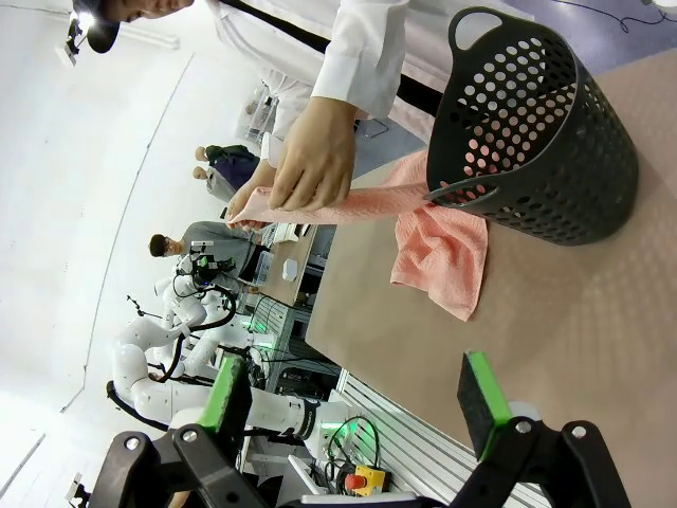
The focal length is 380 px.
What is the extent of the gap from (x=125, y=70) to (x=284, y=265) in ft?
10.969

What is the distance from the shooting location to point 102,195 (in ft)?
11.969

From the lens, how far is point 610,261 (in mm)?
388

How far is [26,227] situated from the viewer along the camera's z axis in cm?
327.8

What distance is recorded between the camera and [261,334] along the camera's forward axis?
2.317 m

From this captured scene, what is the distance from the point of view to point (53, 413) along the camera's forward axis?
3.288 metres

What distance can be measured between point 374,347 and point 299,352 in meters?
1.490

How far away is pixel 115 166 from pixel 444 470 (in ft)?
14.152

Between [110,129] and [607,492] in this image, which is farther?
[110,129]

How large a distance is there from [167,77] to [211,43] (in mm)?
669

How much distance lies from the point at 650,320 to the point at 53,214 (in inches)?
187.09

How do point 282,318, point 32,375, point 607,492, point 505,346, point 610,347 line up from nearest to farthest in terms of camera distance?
point 607,492, point 610,347, point 505,346, point 282,318, point 32,375

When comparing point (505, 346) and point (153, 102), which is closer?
point (505, 346)

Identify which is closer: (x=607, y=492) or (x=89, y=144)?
(x=607, y=492)

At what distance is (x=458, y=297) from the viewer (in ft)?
1.998

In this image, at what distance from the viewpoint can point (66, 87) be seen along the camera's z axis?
3301mm

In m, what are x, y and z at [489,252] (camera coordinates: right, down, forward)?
(0.251, -0.014, 0.609)

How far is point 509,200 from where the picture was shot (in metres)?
0.335

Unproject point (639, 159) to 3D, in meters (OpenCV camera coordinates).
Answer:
(0.386, -0.131, 0.372)

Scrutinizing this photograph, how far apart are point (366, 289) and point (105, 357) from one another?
4028 millimetres

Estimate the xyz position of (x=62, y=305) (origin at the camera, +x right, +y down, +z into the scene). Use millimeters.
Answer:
(-3145, 505, 3522)

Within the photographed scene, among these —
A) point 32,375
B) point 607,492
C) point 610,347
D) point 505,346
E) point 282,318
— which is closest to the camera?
point 607,492

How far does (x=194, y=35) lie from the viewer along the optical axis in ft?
12.391
